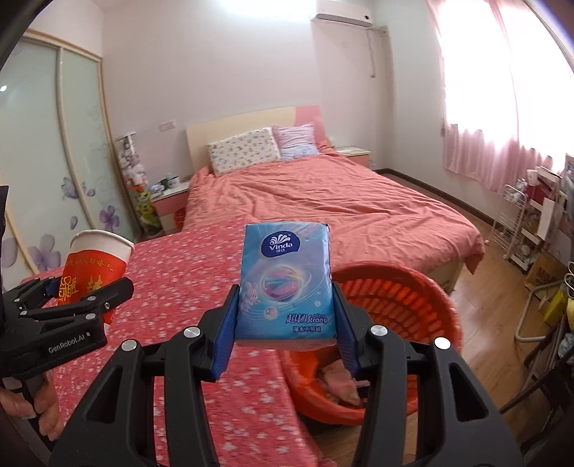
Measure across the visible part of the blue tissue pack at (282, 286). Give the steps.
Actual size ≈ 4.5 cm
Edge pixels: (240, 286), (331, 286)
Apparent size = 331 − 240 = 91 px
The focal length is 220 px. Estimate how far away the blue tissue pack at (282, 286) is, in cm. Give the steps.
Depth = focal length × actual size / apparent size = 220 × 4.5 / 91 = 10.9 cm
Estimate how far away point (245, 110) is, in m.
2.055
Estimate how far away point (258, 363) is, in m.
0.233
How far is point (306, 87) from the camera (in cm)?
209.6
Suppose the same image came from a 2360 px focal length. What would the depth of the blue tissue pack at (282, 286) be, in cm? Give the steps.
Depth = focal length × actual size / apparent size = 2360 × 4.5 / 91 = 116.7 cm
